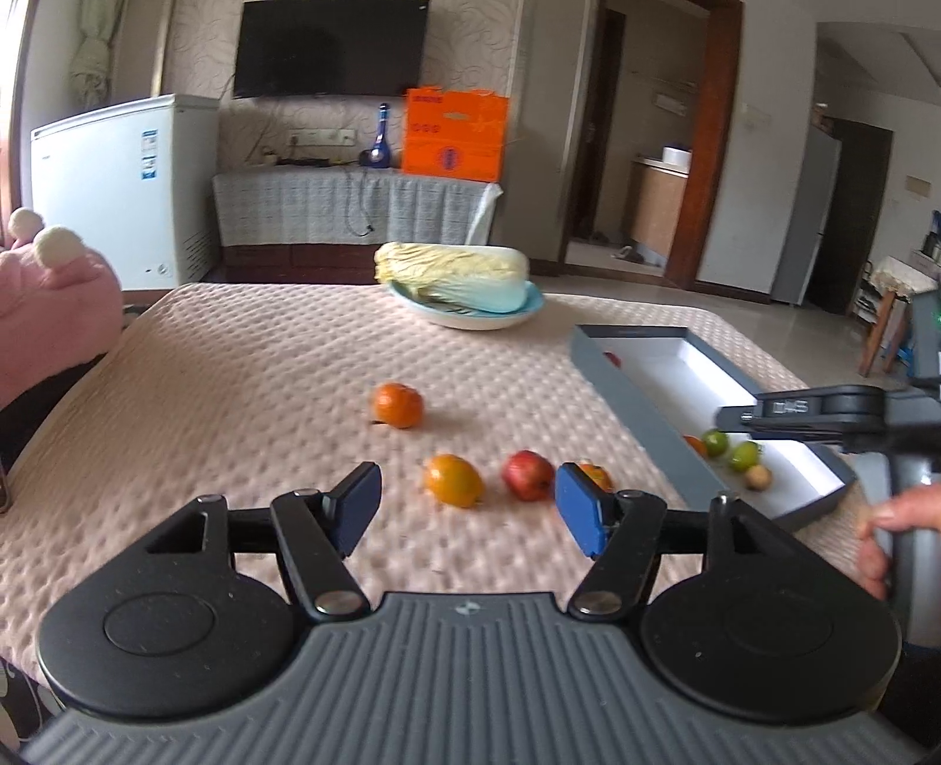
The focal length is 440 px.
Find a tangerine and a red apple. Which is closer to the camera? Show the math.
Tangerine: pixel (399, 405), depth ≈ 34.2 cm
Red apple: pixel (528, 475), depth ≈ 28.9 cm
Depths: 28.9 < 34.2
Closer: red apple
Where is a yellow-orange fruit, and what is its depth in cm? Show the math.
Pixel: (452, 480)
Opposite edges: (425, 471), (484, 491)
Apparent size = √((484 − 425)² + (491 − 471)²) = 62 px
Real size ≈ 4.1 cm
Depth = focal length × real size ÷ apparent size = 440 × 4.1 ÷ 62 = 29.1 cm
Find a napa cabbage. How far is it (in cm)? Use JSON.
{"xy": [452, 273], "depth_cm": 53.7}
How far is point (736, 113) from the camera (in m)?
2.048
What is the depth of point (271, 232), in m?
1.701
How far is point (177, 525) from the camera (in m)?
0.076
